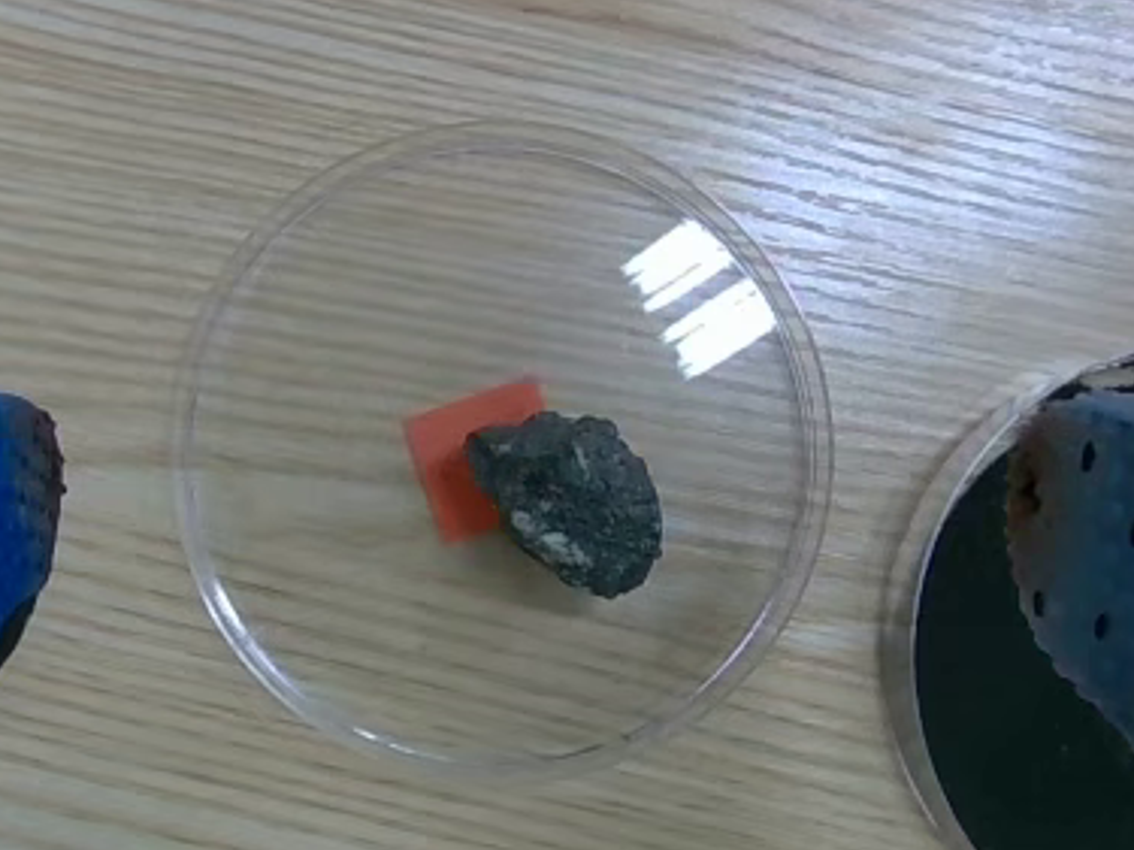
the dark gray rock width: 21 millimeters.
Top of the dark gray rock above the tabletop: 17 millimeters.
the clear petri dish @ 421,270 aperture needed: 98 millimeters.
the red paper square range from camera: 179 millimeters.
